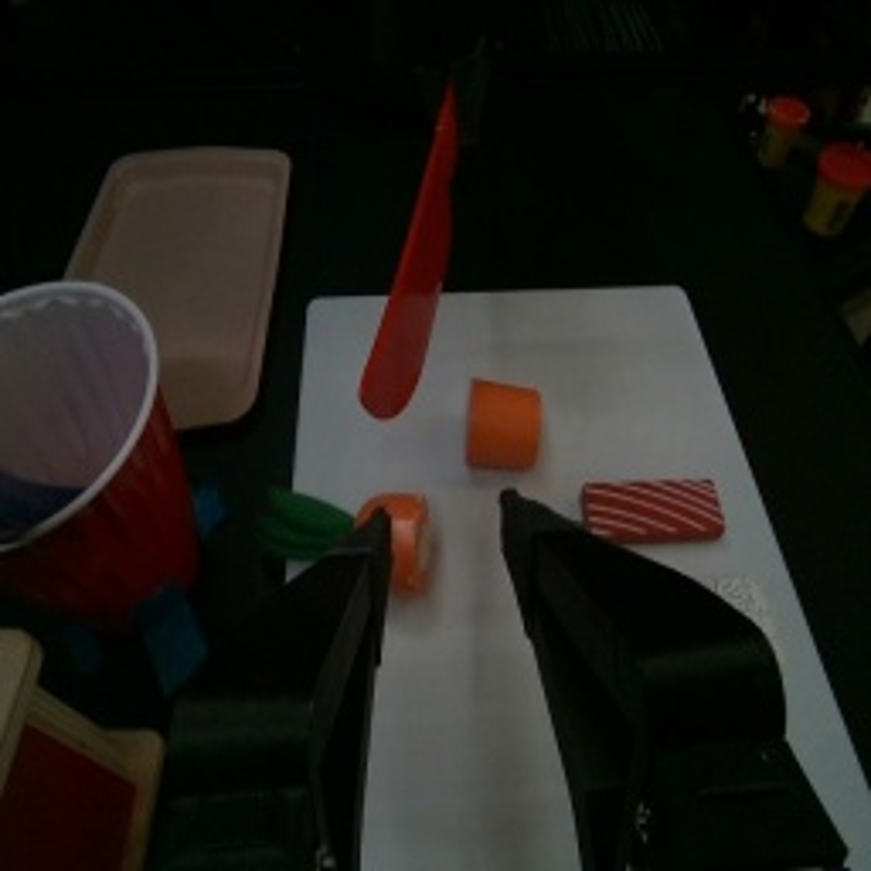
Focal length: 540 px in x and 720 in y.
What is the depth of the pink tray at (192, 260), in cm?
40.0
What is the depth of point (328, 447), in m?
0.33
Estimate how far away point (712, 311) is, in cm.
39.0
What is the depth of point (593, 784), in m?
0.10
